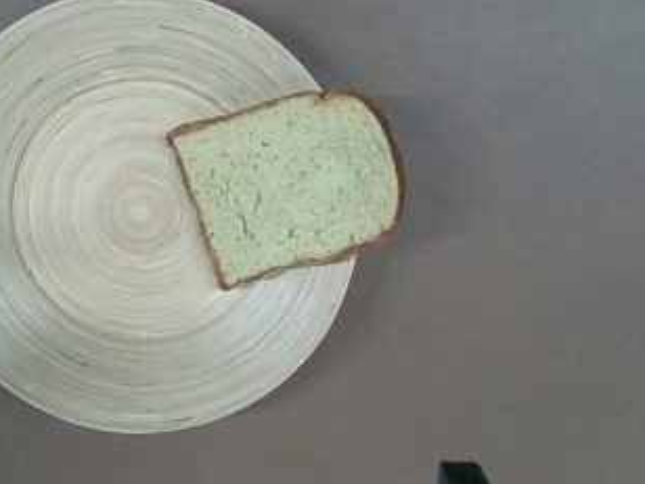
Q: In the actual world, the point at x=643, y=32 is how far from the point at x=68, y=118?
a. 40 cm
b. 26 cm
c. 17 cm
d. 11 cm
A: a
Q: From the camera, how far is the point at x=63, y=133?
a. 55 cm
b. 264 cm
c. 580 cm
d. 120 cm
A: a
Q: Less than 30 cm between the lens and the point at x=589, y=422?
a. Yes
b. No
A: b
